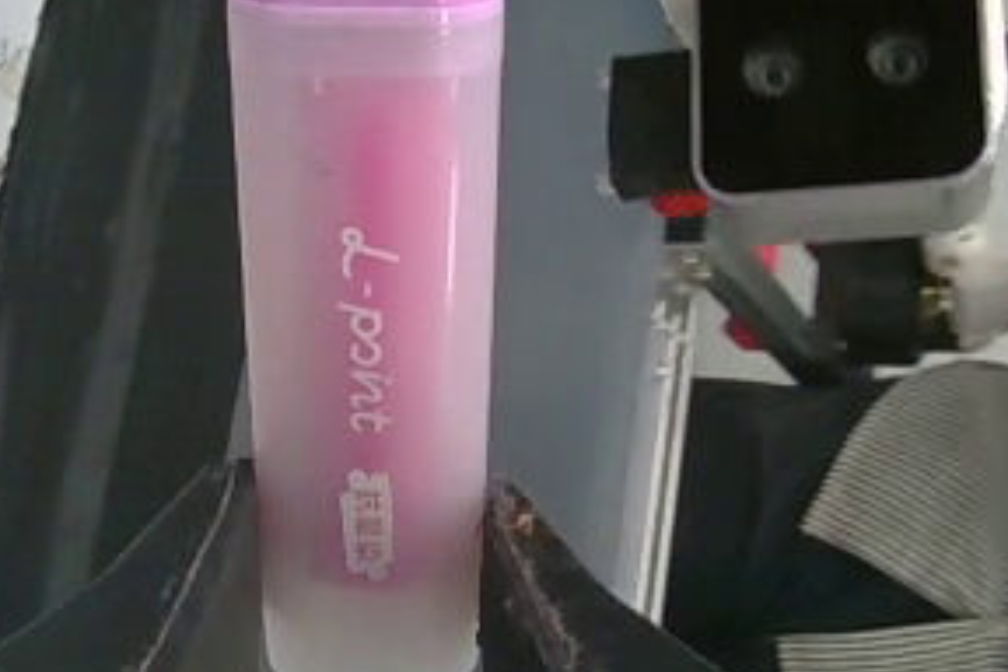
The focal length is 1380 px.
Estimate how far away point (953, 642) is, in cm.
97.9
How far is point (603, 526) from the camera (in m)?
0.772
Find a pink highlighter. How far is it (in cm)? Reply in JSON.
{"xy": [365, 5], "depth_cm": 11.2}
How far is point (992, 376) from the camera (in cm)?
104.0
